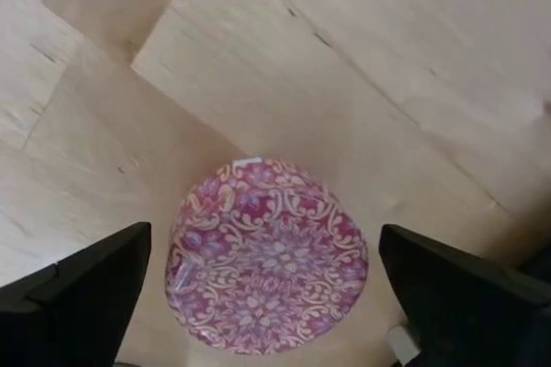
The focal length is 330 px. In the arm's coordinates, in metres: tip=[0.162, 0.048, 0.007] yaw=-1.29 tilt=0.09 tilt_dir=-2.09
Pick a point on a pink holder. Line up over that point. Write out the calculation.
Pink holder: pixel (265, 276)
Going straight down, the gripper lands at: (270, 239)
Error right in the picture ≈ -0.002 m
Error up in the picture ≈ -0.005 m
Picture right, in the arm's axes = (cos(yaw), sin(yaw)) = (cos(-1.29), sin(-1.29)) = (0.277, -0.961)
Picture up, in the arm's axes = (-sin(yaw), cos(yaw)) = (0.961, 0.277)
Move = error right × picture right + error up × picture up = -0.002 × (0.277, -0.961) + (-0.005) × (0.961, 0.277) = (-0.005, 0.001) m
Target = tip + move = (0.162, 0.048) + (-0.005, 0.001) = (0.157, 0.049) m
Length of the move = √((-0.005)² + 0.001²) = 0.005 m
Lined up already (within 0.02 m)? 0.005 < 0.02, so yes
